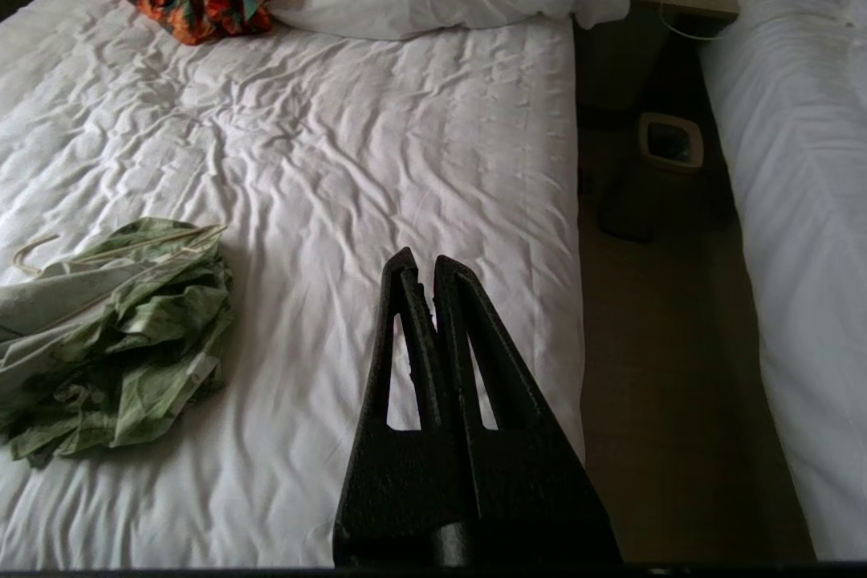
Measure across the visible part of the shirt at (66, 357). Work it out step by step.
Actual span: about 20.2 cm
Opposite edges: (29, 279), (110, 448)
Span in pixels = sqrt((110 - 29)^2 + (448 - 279)^2) = 187 px
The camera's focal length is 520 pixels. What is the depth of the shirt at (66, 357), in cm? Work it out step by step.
Depth = focal length * actual span / span in pixels = 520 * 20.2 / 187 = 56.2 cm
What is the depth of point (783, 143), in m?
1.065
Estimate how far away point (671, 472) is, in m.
1.170
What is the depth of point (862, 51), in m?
1.066
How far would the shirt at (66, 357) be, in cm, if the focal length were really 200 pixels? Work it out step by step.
Depth = focal length * actual span / span in pixels = 200 * 20.2 / 187 = 21.6 cm
